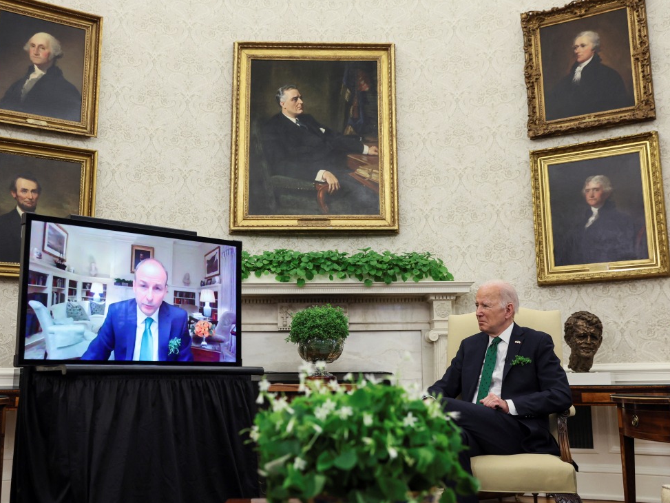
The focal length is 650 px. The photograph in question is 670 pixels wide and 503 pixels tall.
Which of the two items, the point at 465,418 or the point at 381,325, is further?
the point at 381,325

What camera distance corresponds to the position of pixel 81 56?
5.24 m

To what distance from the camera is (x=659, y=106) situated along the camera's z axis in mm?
5073

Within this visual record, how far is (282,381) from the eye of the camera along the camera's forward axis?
453cm

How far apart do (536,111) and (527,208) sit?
0.79 metres

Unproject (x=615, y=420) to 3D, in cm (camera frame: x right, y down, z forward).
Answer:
(206, 124, 484)

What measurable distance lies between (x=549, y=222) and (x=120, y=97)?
3.63 metres

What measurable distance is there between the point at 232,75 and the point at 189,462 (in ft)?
11.4

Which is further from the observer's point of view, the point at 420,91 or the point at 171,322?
the point at 420,91

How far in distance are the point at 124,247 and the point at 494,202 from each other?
309 centimetres

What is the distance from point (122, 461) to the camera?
3.07 metres

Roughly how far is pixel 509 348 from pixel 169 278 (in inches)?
77.8

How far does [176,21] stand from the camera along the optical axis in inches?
220

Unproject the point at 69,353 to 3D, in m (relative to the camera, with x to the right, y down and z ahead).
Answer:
(-1.35, 0.52, 3.29)

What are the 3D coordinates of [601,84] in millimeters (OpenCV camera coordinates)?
(2098, -1315, 5224)

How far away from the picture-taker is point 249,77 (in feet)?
18.2

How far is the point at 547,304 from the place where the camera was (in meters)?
5.17

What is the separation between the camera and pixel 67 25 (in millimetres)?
5220

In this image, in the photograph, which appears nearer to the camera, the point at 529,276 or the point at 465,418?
the point at 465,418

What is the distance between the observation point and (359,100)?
559cm

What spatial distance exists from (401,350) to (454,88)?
2.27 meters
